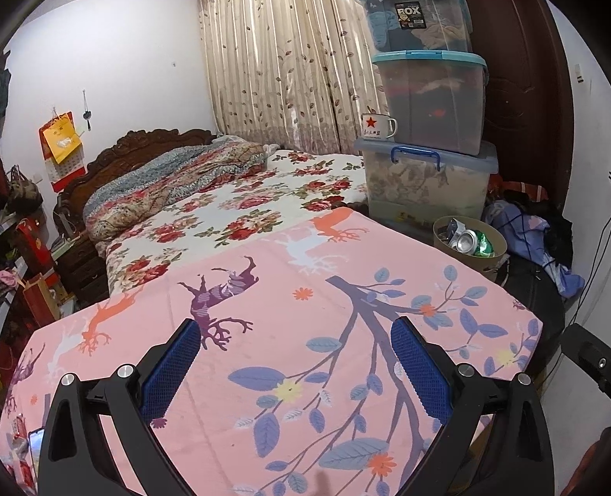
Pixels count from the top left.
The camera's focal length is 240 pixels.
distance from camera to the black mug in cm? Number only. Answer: Not in view.
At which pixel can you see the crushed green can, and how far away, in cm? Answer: <483, 246>, 46.0 centimetres
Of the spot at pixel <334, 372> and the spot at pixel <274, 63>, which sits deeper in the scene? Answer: spot at pixel <274, 63>
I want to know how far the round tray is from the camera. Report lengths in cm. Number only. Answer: Round tray not visible.
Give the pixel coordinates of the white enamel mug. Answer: <378, 127>
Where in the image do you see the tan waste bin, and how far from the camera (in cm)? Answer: <494, 263>, 43.7 centimetres
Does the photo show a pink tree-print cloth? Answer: Yes.
